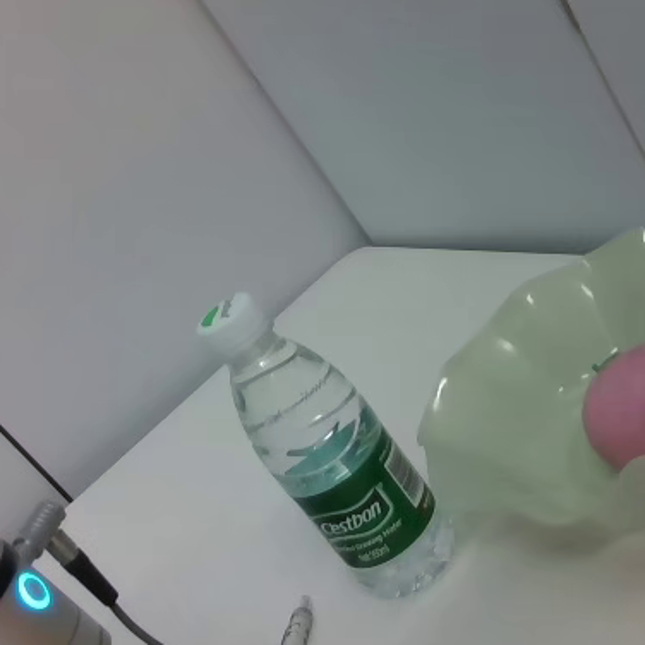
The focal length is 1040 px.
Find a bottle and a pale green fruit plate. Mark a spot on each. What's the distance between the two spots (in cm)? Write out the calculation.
Bottle: pixel (316, 434), depth ≈ 49.9 cm
Pale green fruit plate: pixel (500, 434), depth ≈ 56.7 cm
Difference across the image ≈ 9.6 cm
Depth difference = 56.7 − 49.9 = 6.8 cm
Distance = √(difference across the image² + depth difference²) = √(9.6² + 6.8²) = 11.8 cm
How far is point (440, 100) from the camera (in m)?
0.749
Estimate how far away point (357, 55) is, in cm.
78.9
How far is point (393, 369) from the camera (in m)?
0.756
